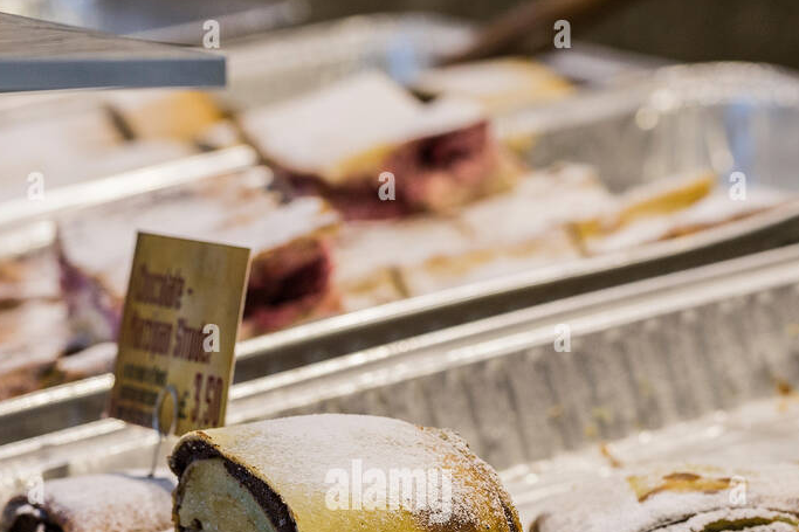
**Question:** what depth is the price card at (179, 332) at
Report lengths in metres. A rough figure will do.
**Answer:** 0.85m

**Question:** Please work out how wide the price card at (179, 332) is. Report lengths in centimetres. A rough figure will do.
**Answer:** 4cm

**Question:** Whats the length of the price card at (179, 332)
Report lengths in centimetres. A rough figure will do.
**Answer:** 6cm

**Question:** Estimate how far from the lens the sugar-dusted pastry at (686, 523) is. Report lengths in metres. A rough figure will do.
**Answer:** 0.82m

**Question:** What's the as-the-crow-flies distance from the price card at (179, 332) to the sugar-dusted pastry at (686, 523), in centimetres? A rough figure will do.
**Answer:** 18cm

